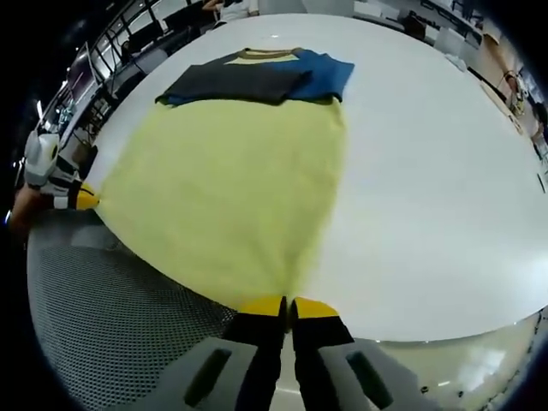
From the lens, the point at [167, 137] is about 20cm away.
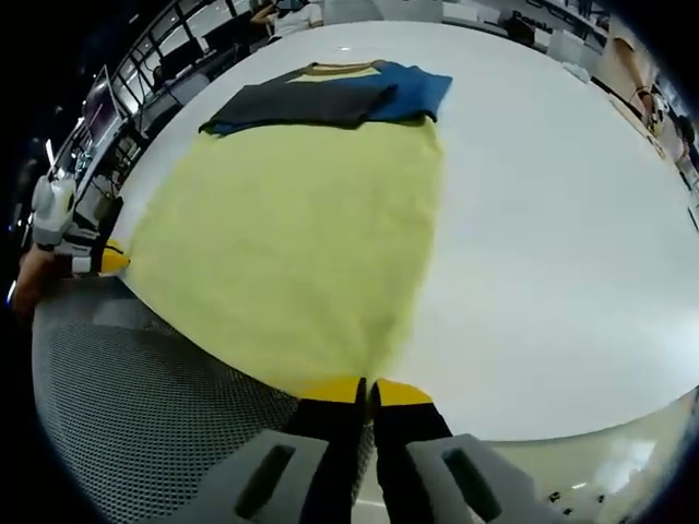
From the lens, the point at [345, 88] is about 22cm away.
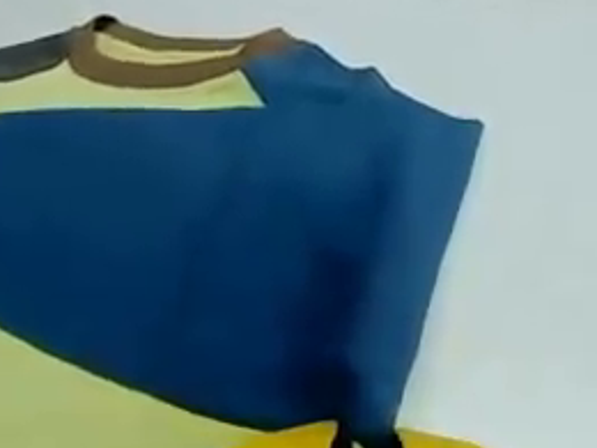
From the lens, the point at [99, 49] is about 26cm away.
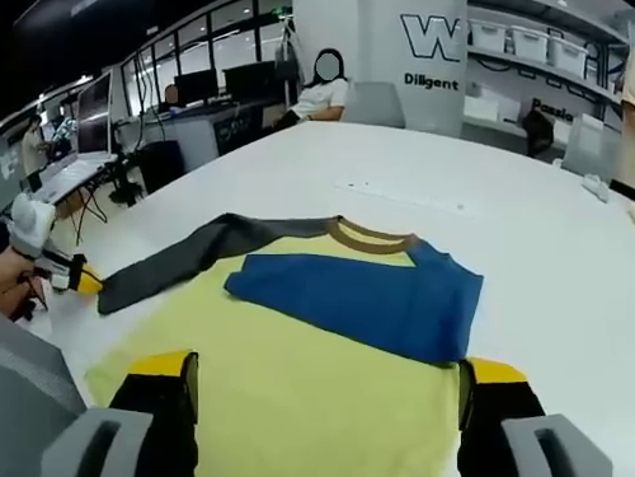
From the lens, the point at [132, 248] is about 41cm away.
